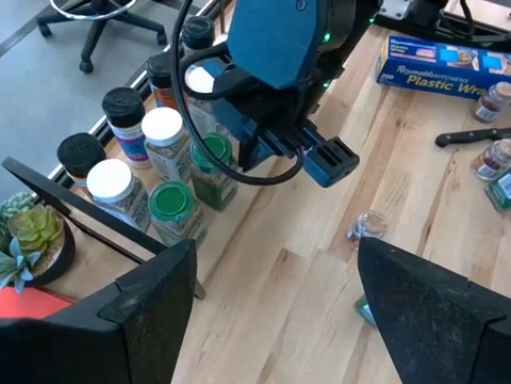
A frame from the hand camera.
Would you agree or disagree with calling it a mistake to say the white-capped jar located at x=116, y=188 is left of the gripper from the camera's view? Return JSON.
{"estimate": "disagree"}
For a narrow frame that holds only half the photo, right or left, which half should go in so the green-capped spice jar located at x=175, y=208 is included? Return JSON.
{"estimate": "left"}
